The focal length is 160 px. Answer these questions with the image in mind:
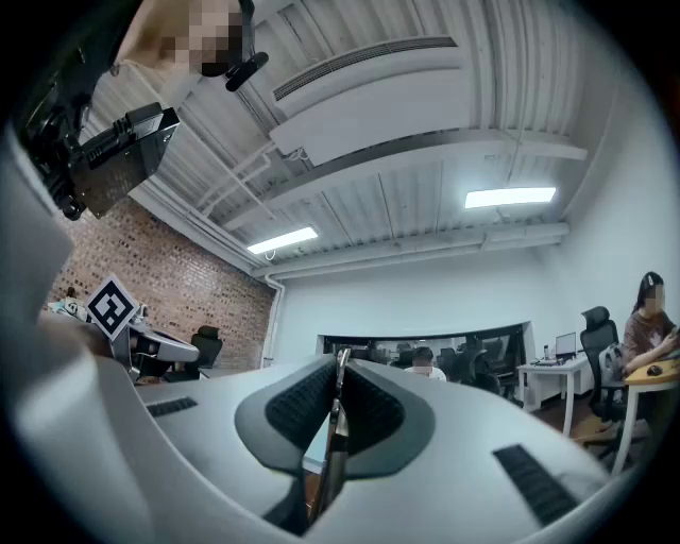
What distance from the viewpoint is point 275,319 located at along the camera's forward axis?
2.796 m

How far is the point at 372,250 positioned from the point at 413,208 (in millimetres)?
773

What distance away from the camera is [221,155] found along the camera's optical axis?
4.133 ft

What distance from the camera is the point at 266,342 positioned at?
2.606 meters

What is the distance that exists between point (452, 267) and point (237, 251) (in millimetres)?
3342

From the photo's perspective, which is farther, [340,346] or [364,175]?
[340,346]

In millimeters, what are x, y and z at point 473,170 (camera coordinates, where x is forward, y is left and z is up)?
(1287, -1443, 1087)

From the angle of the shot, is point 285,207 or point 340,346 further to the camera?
point 340,346

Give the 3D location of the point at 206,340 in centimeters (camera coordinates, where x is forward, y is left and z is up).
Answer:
(157.0, 168.7, -88.6)

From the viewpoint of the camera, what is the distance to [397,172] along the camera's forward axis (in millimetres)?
1504

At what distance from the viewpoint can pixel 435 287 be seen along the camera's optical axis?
2159 millimetres

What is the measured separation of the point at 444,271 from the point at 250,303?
10.873 feet

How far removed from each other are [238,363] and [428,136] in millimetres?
3908

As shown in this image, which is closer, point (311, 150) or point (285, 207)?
point (311, 150)

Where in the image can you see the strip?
(335, 426)

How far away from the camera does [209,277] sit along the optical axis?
6.784 ft

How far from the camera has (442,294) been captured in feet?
6.803

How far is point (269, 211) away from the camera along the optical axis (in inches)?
66.14
